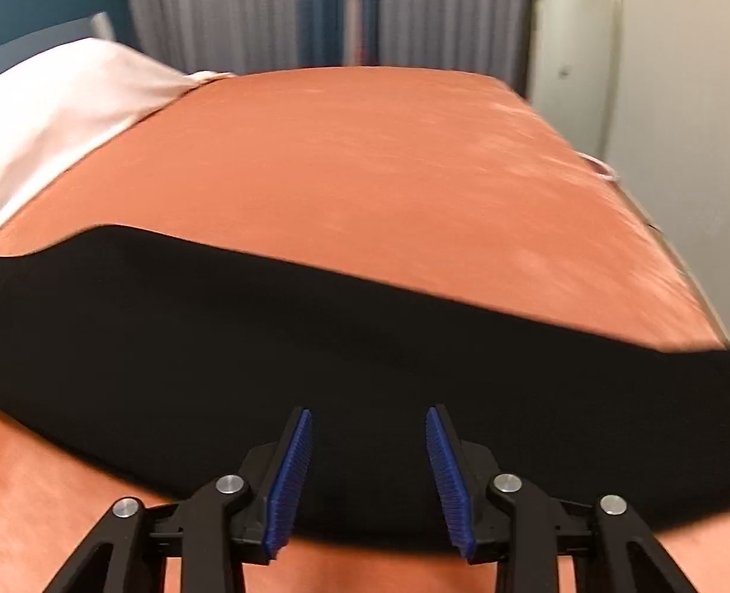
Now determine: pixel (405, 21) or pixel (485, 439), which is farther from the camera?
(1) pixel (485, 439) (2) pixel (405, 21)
(2)
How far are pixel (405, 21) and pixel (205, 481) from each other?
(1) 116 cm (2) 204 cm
(2)
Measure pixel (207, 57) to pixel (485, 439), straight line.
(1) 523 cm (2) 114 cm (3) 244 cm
(3)
